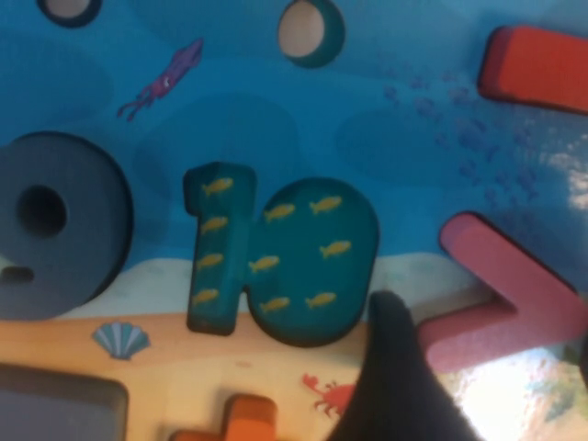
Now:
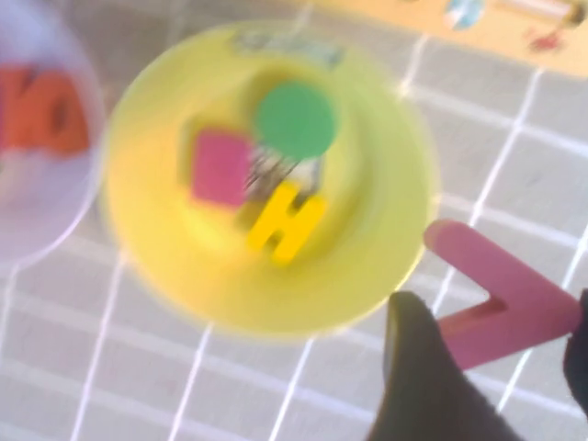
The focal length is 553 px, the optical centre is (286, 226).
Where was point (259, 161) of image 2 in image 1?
out of view
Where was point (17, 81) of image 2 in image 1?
out of view
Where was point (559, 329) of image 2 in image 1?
moved
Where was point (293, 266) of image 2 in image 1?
out of view
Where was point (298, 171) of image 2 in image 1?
out of view
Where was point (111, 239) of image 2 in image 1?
out of view
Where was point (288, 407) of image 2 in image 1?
out of view
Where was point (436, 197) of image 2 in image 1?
out of view
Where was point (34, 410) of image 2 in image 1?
out of view
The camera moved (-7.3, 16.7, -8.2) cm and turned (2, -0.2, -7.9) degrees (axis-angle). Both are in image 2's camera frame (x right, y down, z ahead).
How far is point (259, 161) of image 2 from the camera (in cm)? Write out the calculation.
Same point in image 1: out of view, so can't triangulate
Depth ≈ 24.2 cm
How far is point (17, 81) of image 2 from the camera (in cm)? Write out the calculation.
Same point in image 1: out of view, so can't triangulate
Depth ≈ 23.4 cm
